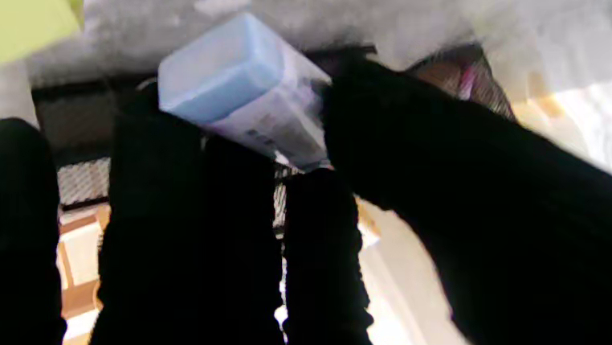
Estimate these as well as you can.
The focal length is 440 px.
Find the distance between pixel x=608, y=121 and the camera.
About 83.1 centimetres.
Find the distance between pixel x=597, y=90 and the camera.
About 85.8 centimetres.
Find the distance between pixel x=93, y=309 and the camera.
About 44.1 centimetres.
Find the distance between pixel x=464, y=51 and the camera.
About 38.1 centimetres.
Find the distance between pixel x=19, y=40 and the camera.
About 13.0 centimetres.
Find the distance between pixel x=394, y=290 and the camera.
About 54.8 centimetres.
